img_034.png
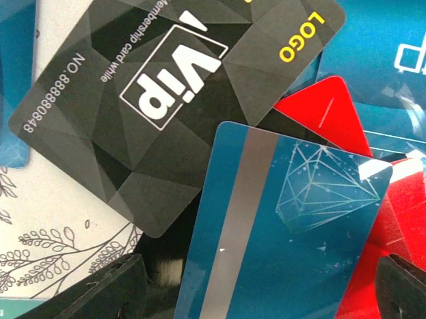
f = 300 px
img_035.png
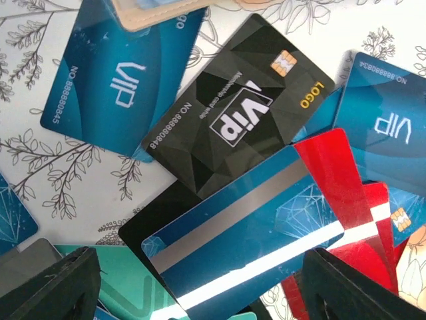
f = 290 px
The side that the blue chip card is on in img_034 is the right.
